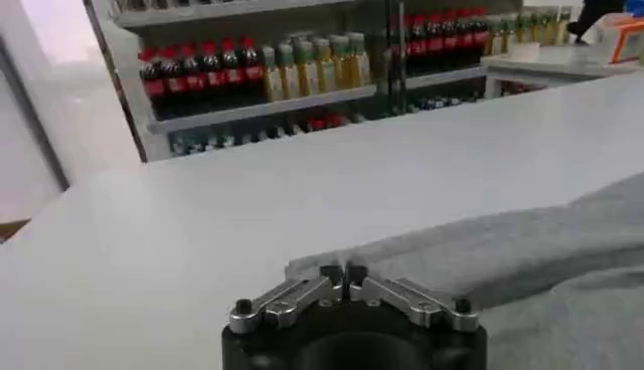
In this image, the depth of the spot at pixel 4,255 is roughly 332 mm.
The camera sees the spot at pixel 16,268 at a depth of 308 mm.
From the viewpoint of this photo, the spot at pixel 494,329 is 186 mm away.
Between the spot at pixel 18,278 and the spot at pixel 296,151, the nearer to the camera turns out to be the spot at pixel 18,278.
The camera sees the spot at pixel 82,273 at a depth of 288 mm.
The camera is separated from the spot at pixel 453,69 by 1421 mm.
